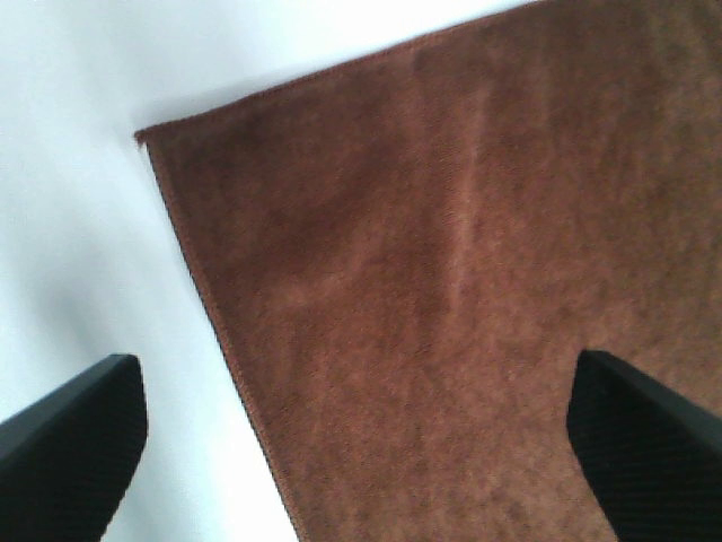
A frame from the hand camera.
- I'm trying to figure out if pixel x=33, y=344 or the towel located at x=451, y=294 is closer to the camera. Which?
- Pixel x=33, y=344.
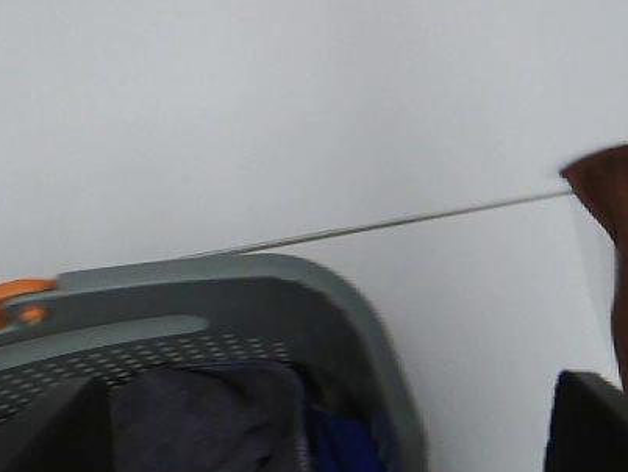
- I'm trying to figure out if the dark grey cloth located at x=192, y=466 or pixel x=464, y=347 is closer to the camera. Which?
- The dark grey cloth located at x=192, y=466.
